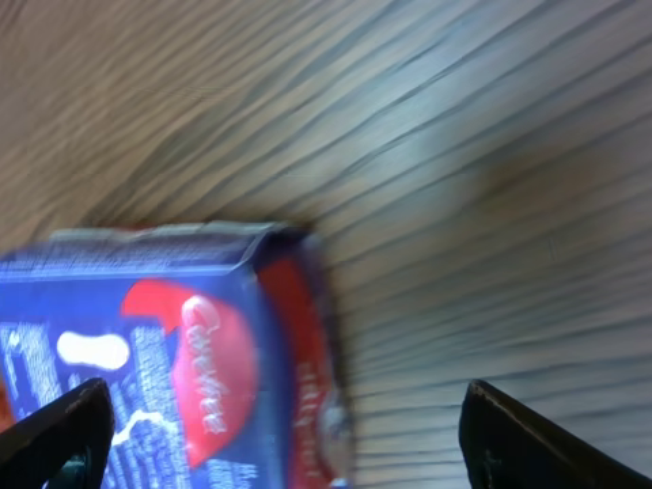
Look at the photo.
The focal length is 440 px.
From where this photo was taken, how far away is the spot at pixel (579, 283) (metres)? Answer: Approximately 0.144 m.
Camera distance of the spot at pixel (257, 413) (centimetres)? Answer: That's 12.3 cm.
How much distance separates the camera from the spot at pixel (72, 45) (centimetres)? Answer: It's 17.6 cm away.
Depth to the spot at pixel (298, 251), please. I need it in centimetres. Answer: I'd estimate 14.2 cm.
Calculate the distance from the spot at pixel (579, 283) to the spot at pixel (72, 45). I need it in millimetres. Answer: They're about 211 mm apart.
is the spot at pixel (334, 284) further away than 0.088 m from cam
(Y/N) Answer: Y.
